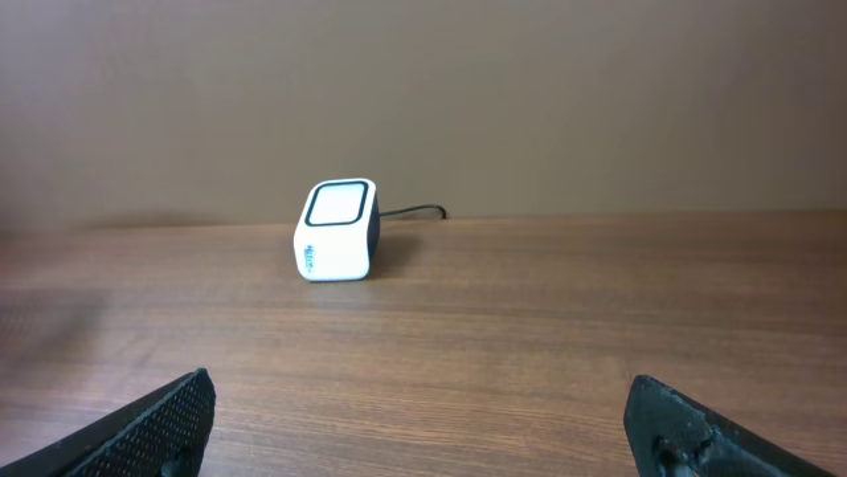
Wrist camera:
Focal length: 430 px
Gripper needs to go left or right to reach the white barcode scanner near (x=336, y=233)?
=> left
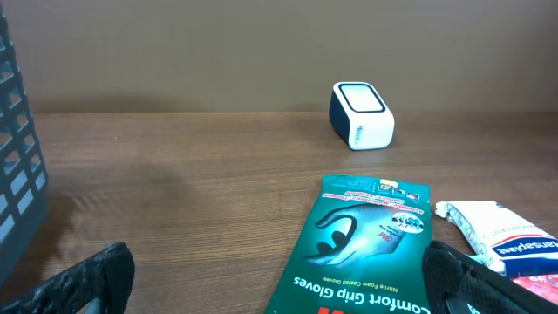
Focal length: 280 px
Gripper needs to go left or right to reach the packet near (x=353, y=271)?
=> right
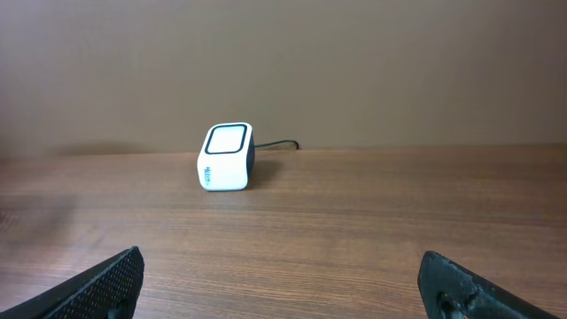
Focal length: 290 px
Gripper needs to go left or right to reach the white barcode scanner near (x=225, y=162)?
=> left
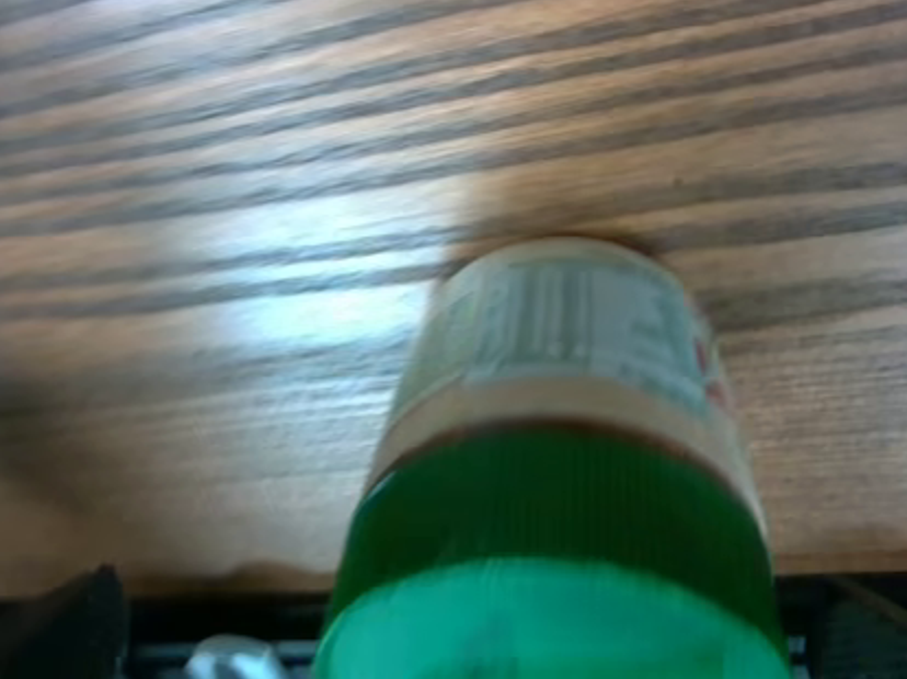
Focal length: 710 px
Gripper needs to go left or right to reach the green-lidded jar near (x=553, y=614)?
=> right
